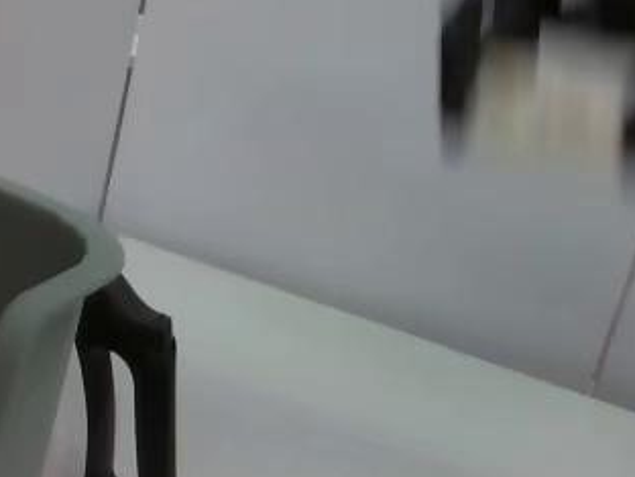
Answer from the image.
| farther target (the point at (x=49, y=302), the point at (x=184, y=255)) | the point at (x=184, y=255) |
| camera depth of the point at (x=410, y=82) | 88.1 centimeters |
| the point at (x=143, y=392) z distance from camera | 50.8 centimeters |
| camera range to the point at (x=308, y=157) | 91.1 centimeters |
| depth of the point at (x=180, y=288) | 87.1 centimeters |
| distance from camera to the point at (x=259, y=133) | 91.6 centimeters |
